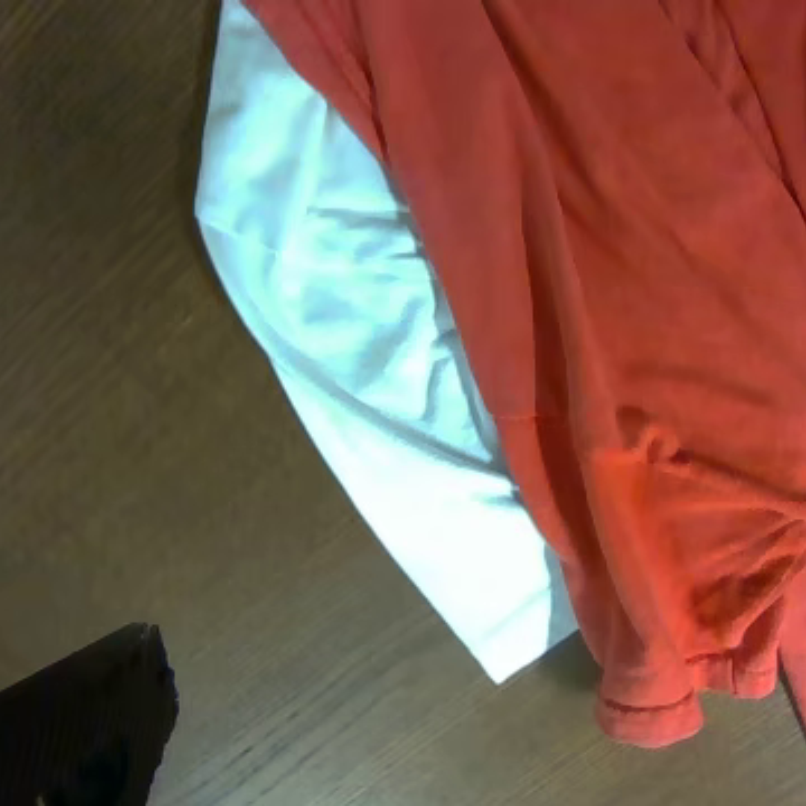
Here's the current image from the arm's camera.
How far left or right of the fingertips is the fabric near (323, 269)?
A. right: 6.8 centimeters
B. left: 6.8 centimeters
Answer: B
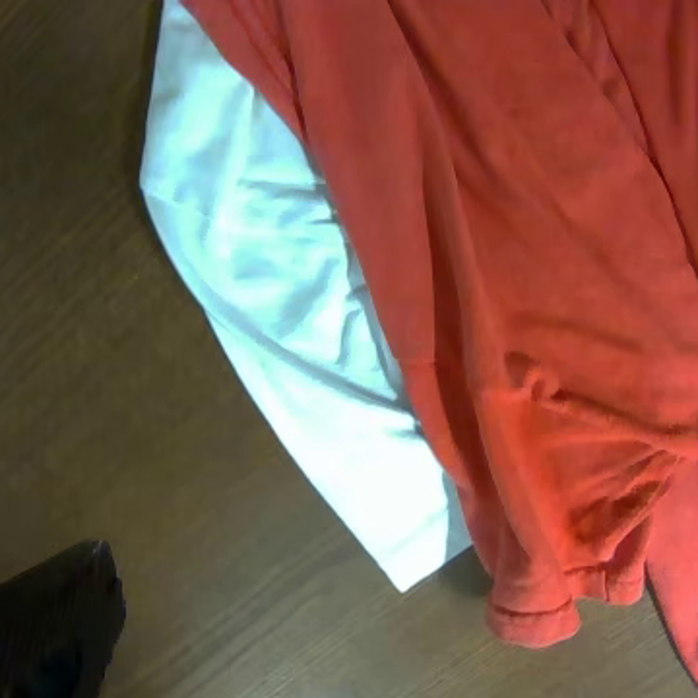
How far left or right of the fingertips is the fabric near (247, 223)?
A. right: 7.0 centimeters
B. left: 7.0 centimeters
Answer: B
